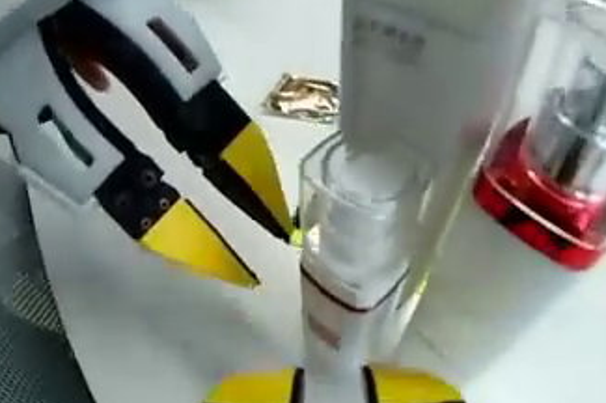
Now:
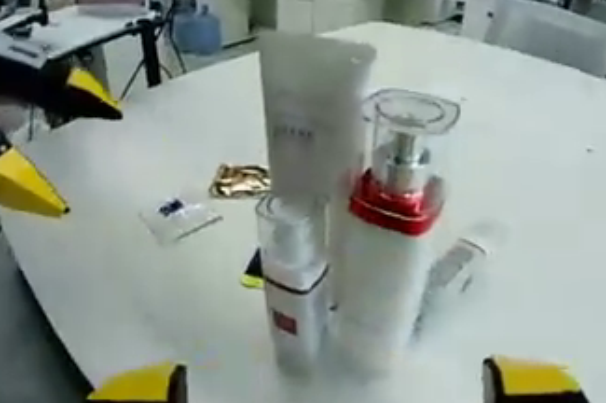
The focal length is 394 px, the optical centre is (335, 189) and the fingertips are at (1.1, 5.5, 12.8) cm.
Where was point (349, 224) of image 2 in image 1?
[463, 209]
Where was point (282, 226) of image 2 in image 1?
[348, 206]
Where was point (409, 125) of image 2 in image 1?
out of view
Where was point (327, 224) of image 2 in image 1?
[424, 205]
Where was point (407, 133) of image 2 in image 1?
out of view
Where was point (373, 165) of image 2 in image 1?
[535, 117]
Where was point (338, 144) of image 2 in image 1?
[472, 65]
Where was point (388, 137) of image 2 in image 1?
[583, 74]
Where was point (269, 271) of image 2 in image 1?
[314, 269]
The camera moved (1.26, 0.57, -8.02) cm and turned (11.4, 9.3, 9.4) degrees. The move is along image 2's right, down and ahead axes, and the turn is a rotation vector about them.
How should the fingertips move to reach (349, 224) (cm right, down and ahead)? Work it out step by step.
Match in image 1: (463, 209)
Lens distortion: small
Corrected for the turn = (463, 209) rotated by (-11.4, -9.3, -9.4) degrees = (406, 271)
Shift in x = 406 - 349 = 57 px
Pixels from centre = 406 - 335 = 71 px
Depth = (focal length × move right - pixels from centre × move ahead) / shift = (394 × 1.26 - 71 × (-8.02)) / 57 = (496.44 - (-569.42)) / 57 = 1065.86 / 57 = 18.7 cm
Right of the camera = (x - centre x) × depth / focal length = (349 - 335) × 18.7 / 394 = 0.7 cm
Down from the camera = (y - centre y) × depth / focal length = (224 - 189) × 18.7 / 394 = 1.7 cm
Offset = (right, down, depth) - fingertips = (0.7, 1.7, 18.7) - (1.1, 5.5, 12.8) = (-0.4, -3.8, 5.9) cm
Between the fingers? no
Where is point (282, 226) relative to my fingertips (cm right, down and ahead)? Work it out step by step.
Match in image 1: (348, 206)
Lens distortion: small
Corrected for the turn = (348, 206) rotated by (-11.4, -9.3, -9.4) degrees = (293, 289)
Shift in y = 289 - 226 = 63 px
Pixels from centre = 289 - 189 = 100 px
Depth = (focal length × move down - pixels from centre × move ahead) / shift = (394 × 0.57 - 100 × (-8.02)) / 63 = (224.58 - (-802)) / 63 = 1026.58 / 63 = 16.3 cm
Right of the camera = (x - centre x) × depth / focal length = (282 - 335) × 16.3 / 394 = -2.2 cm
Down from the camera = (y - centre y) × depth / focal length = (226 - 189) × 16.3 / 394 = 1.5 cm
Offset = (right, down, depth) - fingertips = (-2.2, 1.5, 16.3) - (1.1, 5.5, 12.8) = (-3.3, -4.0, 3.5) cm
Between the fingers? no
